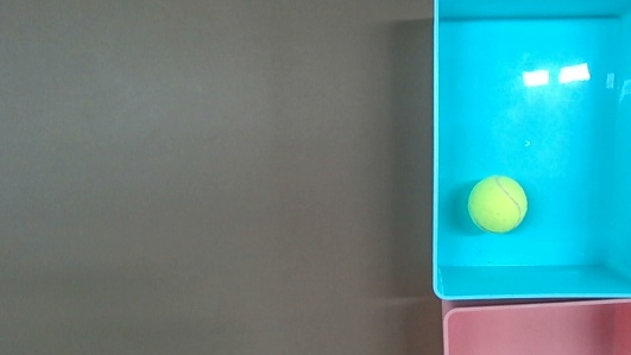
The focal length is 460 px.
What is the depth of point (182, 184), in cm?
56.5
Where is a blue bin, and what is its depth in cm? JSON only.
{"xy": [559, 65], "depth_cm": 54.3}
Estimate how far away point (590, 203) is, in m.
0.563
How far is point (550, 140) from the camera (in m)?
0.554
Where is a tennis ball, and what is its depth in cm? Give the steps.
Position in the image: (497, 204)
Edge pixels: (468, 204), (527, 204)
Apparent size = 527 - 468 = 59 px
Real size ≈ 6.3 cm
Depth = focal length × real size / apparent size = 460 × 6.3 / 59 = 49.1 cm
